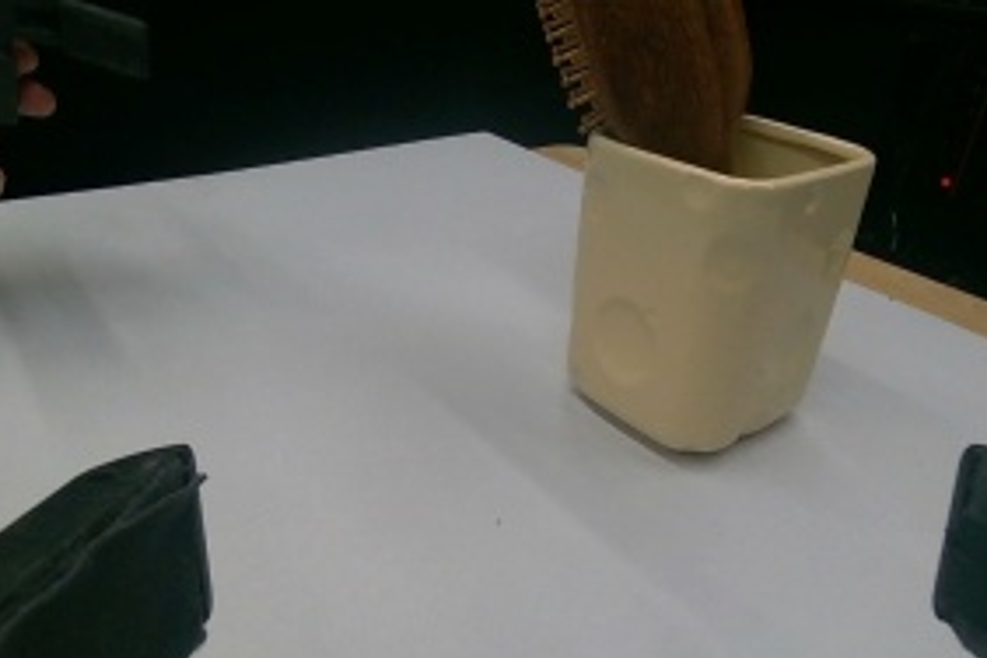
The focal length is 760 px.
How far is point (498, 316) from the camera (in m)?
0.390
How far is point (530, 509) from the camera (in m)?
0.269
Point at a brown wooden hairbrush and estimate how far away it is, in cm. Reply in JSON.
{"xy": [649, 54], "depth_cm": 25.4}
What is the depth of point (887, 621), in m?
0.232
